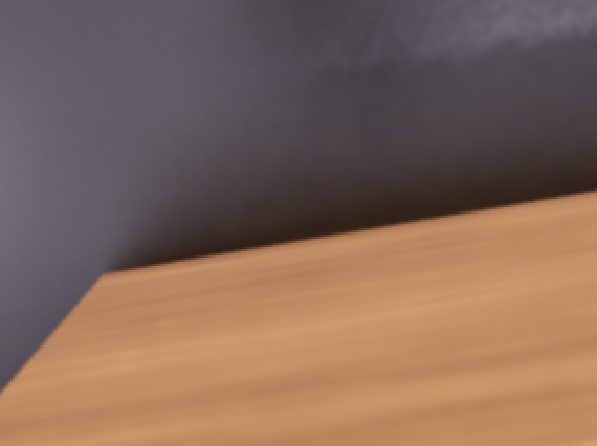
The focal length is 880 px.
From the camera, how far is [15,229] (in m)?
0.111

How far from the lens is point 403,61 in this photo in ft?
0.341

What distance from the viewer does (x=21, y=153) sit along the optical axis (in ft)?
0.357

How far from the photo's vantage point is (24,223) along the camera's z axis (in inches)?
4.36

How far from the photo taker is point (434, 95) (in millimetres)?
105

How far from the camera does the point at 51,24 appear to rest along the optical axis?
105 millimetres

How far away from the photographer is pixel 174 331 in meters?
0.085

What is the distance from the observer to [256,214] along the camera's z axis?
109mm
